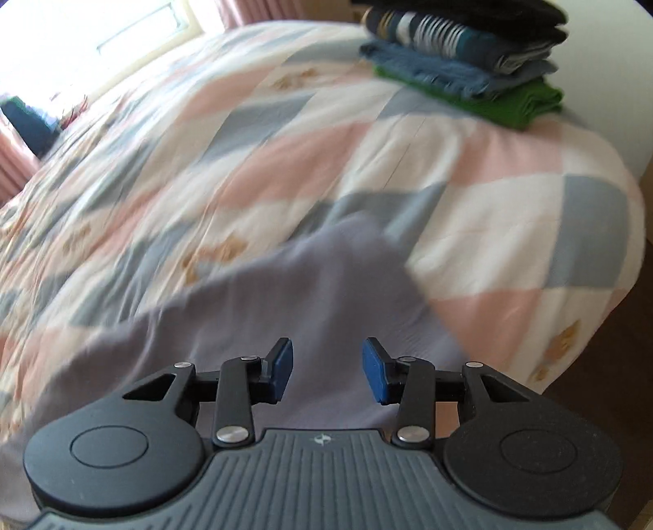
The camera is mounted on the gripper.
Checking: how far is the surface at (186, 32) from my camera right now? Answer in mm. Roughly 1258 mm from the viewpoint.
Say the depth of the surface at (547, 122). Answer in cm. I'd say 26.4 cm.
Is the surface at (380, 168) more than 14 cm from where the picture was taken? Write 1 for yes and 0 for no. 1
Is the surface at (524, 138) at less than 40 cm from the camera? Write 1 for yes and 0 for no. 1
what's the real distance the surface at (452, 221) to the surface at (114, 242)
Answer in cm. Estimated: 44.1 cm.
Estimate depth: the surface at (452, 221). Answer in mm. It's 233 mm away.
